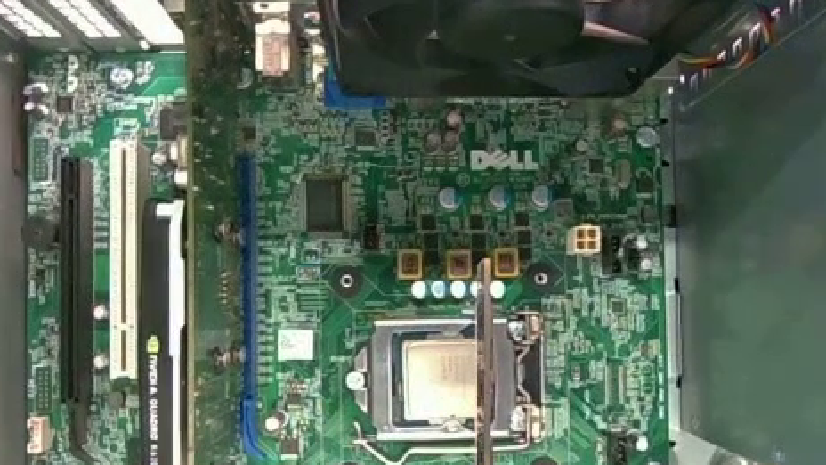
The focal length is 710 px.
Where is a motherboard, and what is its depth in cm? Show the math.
Position in the image: (259, 241)
Edge pixels: (29, 341), (662, 364)
Size in the image = sqrt((662 - 29)^2 + (364 - 341)^2) = 633 px
Physical size ≈ 24.3 cm
Distance = focal length * physical size / size in the image = 710 * 24.3 / 633 = 27.3 cm
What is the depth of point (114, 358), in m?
0.25
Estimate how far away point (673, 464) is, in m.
0.29
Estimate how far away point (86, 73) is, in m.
0.27
